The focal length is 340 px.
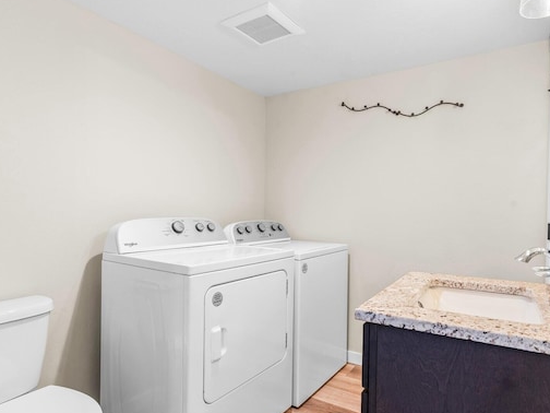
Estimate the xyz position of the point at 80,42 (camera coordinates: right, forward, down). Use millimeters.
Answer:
(-996, 1835, -844)

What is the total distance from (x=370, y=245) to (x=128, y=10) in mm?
2080

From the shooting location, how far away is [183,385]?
55.4 inches

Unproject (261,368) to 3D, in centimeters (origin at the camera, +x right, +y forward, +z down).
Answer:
(-7, 174, 85)

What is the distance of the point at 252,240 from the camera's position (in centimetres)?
243

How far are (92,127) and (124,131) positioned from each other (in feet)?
0.59

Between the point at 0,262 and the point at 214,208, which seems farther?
the point at 214,208

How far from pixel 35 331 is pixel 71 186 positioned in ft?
2.31

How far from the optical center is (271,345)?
1.80m

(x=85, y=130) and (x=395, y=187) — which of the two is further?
(x=395, y=187)

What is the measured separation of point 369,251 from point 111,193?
1758 mm

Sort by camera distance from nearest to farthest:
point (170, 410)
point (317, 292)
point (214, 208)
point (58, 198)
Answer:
point (170, 410) → point (58, 198) → point (317, 292) → point (214, 208)

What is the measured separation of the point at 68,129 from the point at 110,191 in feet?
1.21

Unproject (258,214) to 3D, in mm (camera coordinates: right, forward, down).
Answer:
(-143, 3006, 76)

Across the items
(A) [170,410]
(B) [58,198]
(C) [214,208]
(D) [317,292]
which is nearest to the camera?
(A) [170,410]

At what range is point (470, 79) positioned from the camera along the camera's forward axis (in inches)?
83.9

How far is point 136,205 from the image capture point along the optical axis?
2.07m

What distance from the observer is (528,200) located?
1.92 meters

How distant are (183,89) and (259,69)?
1.83 ft

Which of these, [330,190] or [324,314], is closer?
[324,314]

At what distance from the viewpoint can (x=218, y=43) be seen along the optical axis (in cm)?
212

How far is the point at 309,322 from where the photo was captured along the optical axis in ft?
6.84

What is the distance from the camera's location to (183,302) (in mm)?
1412
